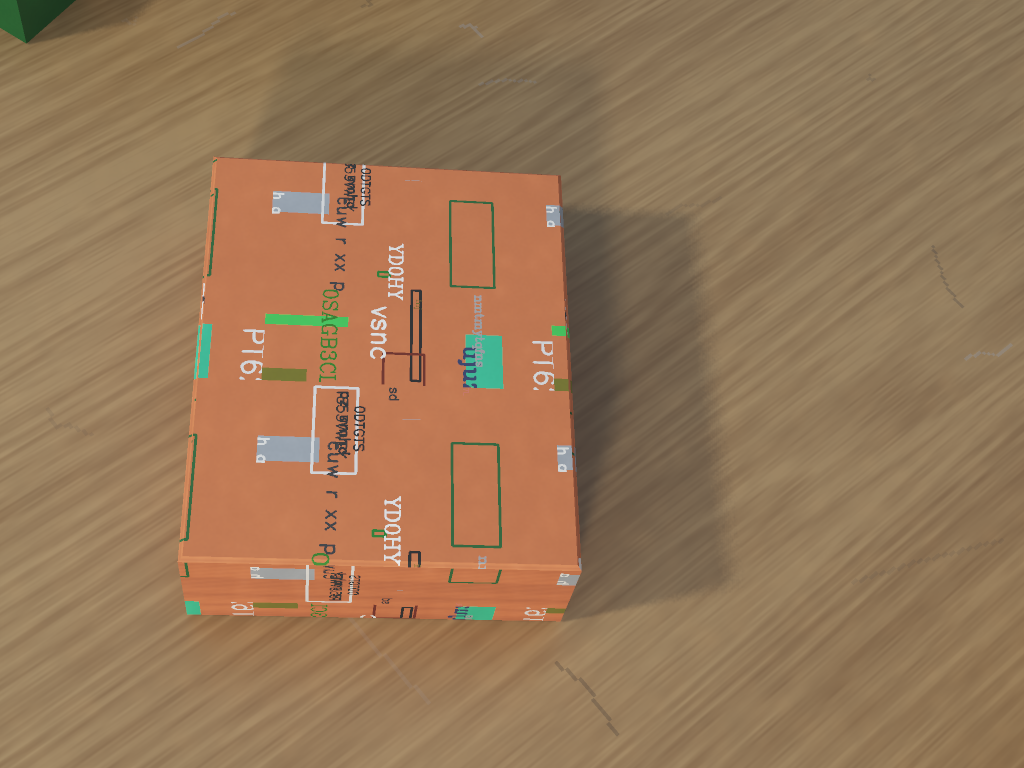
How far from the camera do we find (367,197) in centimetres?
30.0

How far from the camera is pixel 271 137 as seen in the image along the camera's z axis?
1.107 feet

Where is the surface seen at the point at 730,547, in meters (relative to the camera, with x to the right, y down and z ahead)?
(0.044, 0.033, 0.301)

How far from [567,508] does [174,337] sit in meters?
0.093

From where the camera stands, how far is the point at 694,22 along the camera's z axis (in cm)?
37.0

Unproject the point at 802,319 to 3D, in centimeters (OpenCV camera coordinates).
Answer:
(6.4, -1.4, 33.1)

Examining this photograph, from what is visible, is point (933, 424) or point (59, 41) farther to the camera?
point (59, 41)

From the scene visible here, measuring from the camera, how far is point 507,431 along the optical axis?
0.278 meters

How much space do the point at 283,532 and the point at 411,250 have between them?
64 mm

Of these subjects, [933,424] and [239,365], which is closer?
[239,365]

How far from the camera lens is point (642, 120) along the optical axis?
1.157ft

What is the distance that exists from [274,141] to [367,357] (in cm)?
7.8

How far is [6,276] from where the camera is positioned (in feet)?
1.022

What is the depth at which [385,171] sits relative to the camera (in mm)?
303

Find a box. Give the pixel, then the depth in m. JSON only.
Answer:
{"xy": [381, 397], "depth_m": 0.278}

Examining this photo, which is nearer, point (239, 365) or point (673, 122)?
point (239, 365)

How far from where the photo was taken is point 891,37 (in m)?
0.376

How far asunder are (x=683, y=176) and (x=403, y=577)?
0.419 ft
